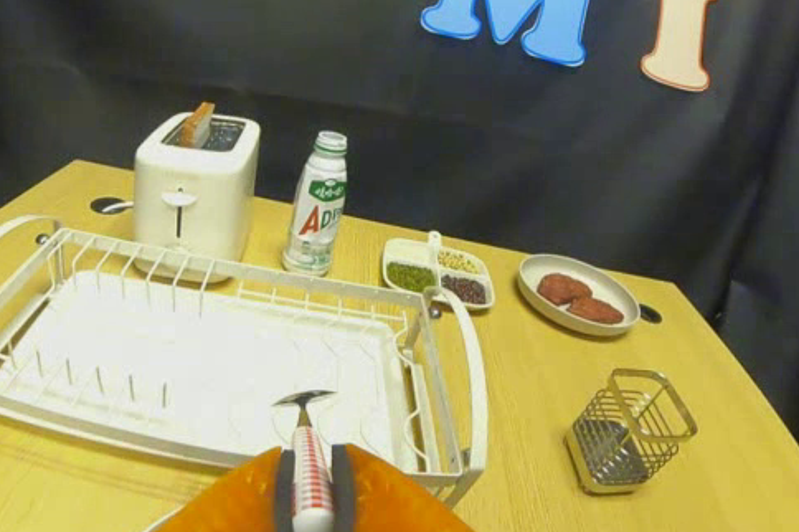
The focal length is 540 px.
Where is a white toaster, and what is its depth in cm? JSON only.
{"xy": [193, 180], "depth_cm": 56.2}
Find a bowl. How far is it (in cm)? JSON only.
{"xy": [545, 263], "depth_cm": 80.4}
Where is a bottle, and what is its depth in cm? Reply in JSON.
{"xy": [317, 200], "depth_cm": 63.6}
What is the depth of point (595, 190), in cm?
102.0
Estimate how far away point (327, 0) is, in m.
0.87
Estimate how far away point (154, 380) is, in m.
0.46
